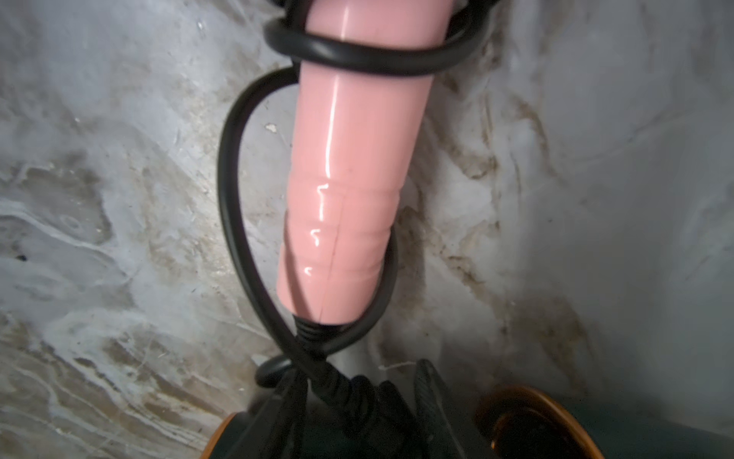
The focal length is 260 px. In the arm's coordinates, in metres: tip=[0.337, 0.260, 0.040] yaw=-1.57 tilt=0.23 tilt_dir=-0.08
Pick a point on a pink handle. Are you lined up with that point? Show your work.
Pink handle: at (358, 112)
Where the gripper would land: (362, 334)
Offset right in the picture ≈ -0.003 m
Offset up in the picture ≈ 0.082 m
Picture right, in the arm's axes = (cos(yaw), sin(yaw)) = (cos(-1.57), sin(-1.57)) = (0.001, -1.000)
Picture up, in the arm's axes = (-sin(yaw), cos(yaw)) = (1.000, 0.001)
Move = offset right · picture right + offset up · picture up = -0.003 · (0.001, -1.000) + 0.082 · (1.000, 0.001) = (0.082, 0.003) m
Target = tip + move = (0.337, 0.260) + (0.082, 0.003) = (0.419, 0.263) m
Distance to move = √(0.082² + 0.003²) = 0.082 m
Lined up (within 0.02 m)? 0.082 ≥ 0.02, so no
